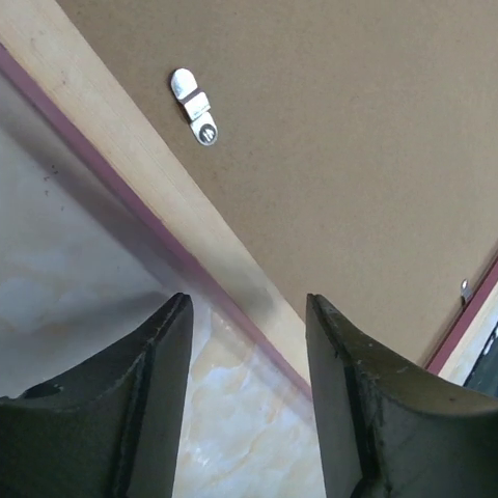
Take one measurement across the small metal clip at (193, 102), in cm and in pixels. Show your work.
Real size ≈ 2.4 cm
Opposite edges: (177, 69), (214, 143)
Size in the image = √((214 - 177)² + (143 - 69)²) = 83 px
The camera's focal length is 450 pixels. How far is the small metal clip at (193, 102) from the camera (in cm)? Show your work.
Depth = focal length × real size / size in the image = 450 × 2.4 / 83 = 13.0 cm
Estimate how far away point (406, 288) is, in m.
0.24
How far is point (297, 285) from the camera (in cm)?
18.3
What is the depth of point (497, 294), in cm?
30.0
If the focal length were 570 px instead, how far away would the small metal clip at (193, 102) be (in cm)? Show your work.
Depth = focal length × real size / size in the image = 570 × 2.4 / 83 = 16.5 cm
